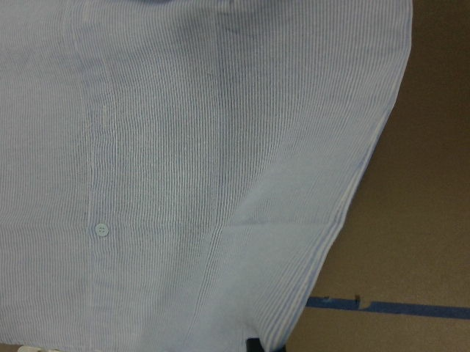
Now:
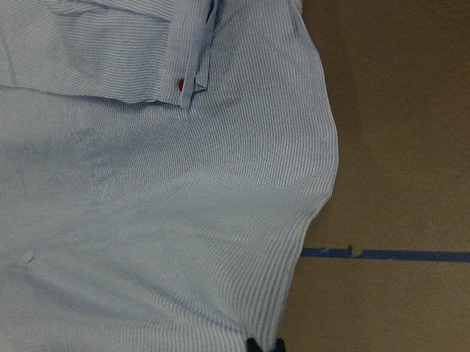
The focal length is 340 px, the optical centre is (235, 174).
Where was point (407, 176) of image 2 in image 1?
[425, 219]
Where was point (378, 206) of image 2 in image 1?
[392, 251]
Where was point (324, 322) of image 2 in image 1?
out of view
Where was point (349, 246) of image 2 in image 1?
[357, 297]
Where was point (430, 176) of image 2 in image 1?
[451, 220]
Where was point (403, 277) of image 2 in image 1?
[416, 336]
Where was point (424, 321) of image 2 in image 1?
out of view
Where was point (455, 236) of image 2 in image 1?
out of view
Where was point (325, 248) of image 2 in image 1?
[329, 298]
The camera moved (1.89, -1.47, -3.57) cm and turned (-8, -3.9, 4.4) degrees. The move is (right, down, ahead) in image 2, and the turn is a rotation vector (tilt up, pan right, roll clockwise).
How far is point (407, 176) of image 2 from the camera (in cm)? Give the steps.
In image 1: (425, 219)
Lens distortion: small
Corrected for the turn = (425, 219) rotated by (8, 3.9, -4.4) degrees = (457, 156)
Shift in x = 457 - 407 = 50 px
Pixels from centre = 457 - 235 = 222 px
Depth = (focal length × move right - pixels from centre × move ahead) / shift = (340 × 1.89 - 222 × (-3.57)) / 50 = (642.6 - (-792.54)) / 50 = 1435.14 / 50 = 28.7 cm
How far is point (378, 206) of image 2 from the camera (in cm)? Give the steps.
In image 1: (392, 251)
Lens distortion: small
Corrected for the turn = (392, 251) rotated by (8, 3.9, -4.4) degrees = (421, 191)
Shift in x = 421 - 378 = 43 px
Pixels from centre = 421 - 235 = 186 px
Depth = (focal length × move right - pixels from centre × move ahead) / shift = (340 × 1.89 - 186 × (-3.57)) / 43 = (642.6 - (-664.02)) / 43 = 1306.62 / 43 = 30.4 cm
